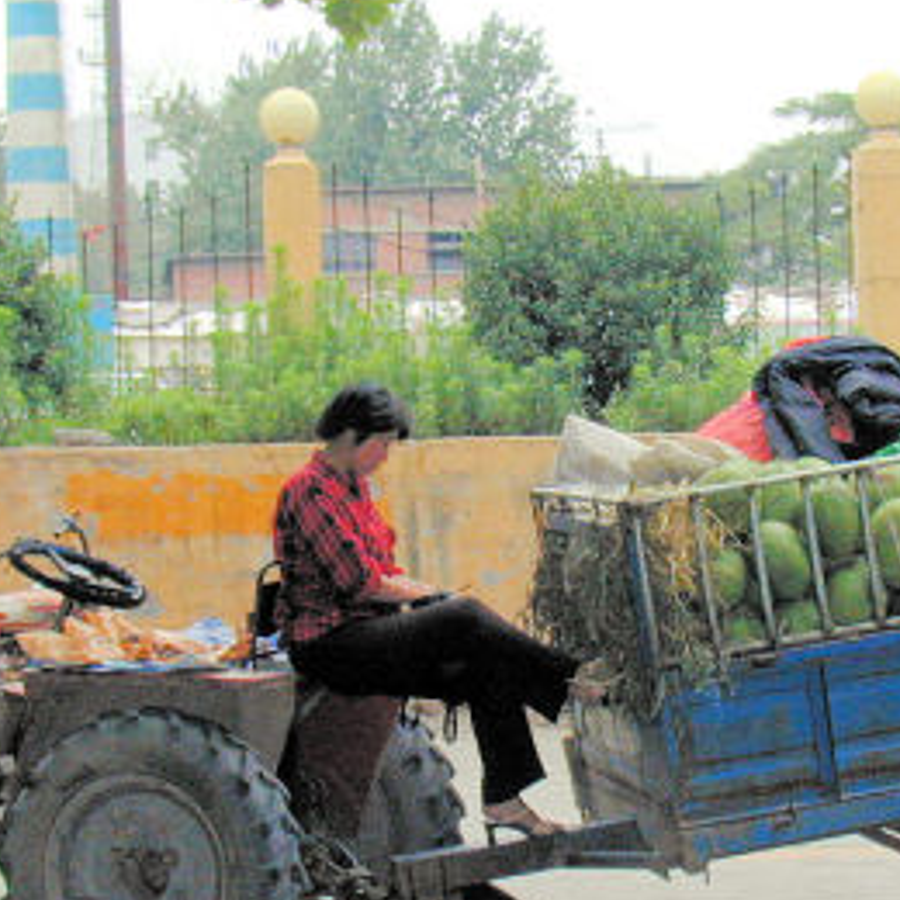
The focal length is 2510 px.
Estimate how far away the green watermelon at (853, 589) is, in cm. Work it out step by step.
Endpoints: (858, 559), (858, 624)
Physical size: about 18.9 cm
Size in the image = 624 - 559 = 65 px
Distance from the camera = focal length * physical size / size in the image = 2510 * 18.9 / 65 = 729.8 cm
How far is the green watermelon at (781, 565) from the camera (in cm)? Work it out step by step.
Endpoints: (778, 521), (794, 601)
Physical size: about 23.4 cm
Size in the image = sqrt((794 - 778)^2 + (601 - 521)^2) = 82 px
Distance from the camera = focal length * physical size / size in the image = 2510 * 23.4 / 82 = 716.3 cm
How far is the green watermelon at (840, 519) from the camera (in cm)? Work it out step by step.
Endpoints: (832, 477), (841, 561)
Physical size: about 24.5 cm
Size in the image = sqrt((841 - 832)^2 + (561 - 477)^2) = 84 px
Distance from the camera = focal length * physical size / size in the image = 2510 * 24.5 / 84 = 732.1 cm
